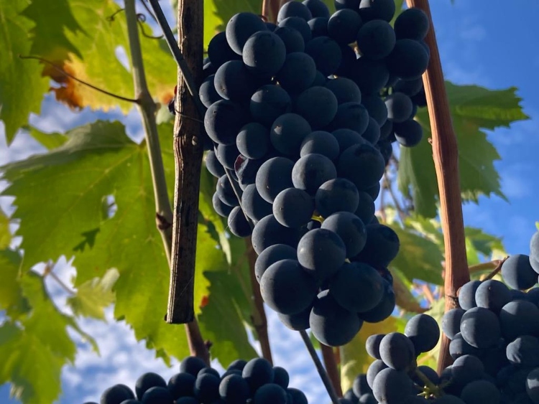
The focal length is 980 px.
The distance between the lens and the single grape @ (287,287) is 301 mm.
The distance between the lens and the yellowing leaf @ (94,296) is 644 mm.
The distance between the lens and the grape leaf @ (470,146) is 522 mm.
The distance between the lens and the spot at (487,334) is 332 mm.
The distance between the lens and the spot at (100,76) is 566 mm.
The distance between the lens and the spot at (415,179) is 521 mm.
